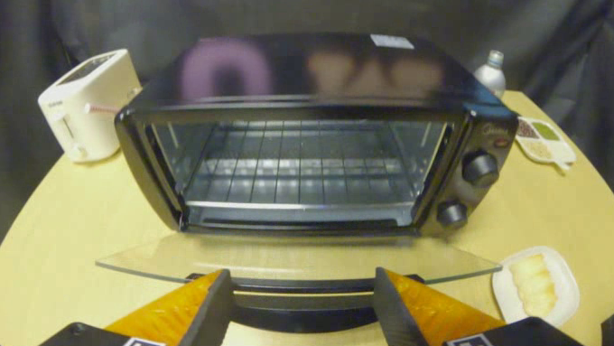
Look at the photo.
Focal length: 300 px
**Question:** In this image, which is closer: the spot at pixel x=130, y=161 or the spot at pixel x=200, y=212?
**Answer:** The spot at pixel x=130, y=161, it seems.

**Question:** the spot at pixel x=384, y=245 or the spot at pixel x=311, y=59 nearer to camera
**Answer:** It's the spot at pixel x=311, y=59.

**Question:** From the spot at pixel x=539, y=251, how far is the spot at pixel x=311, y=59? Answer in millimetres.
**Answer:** Best guess: 404 millimeters.

